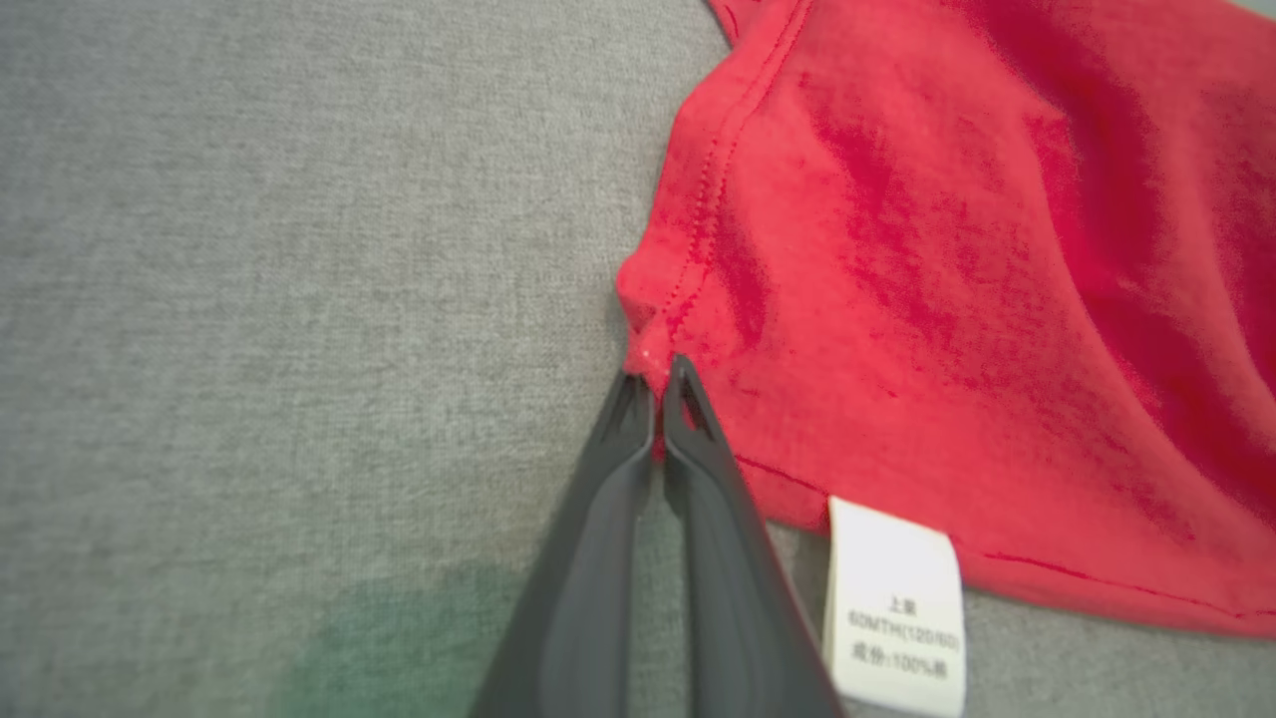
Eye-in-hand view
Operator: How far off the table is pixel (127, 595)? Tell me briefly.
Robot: It's 0.0in up.
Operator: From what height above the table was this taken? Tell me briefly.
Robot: The camera is at 3.6in.
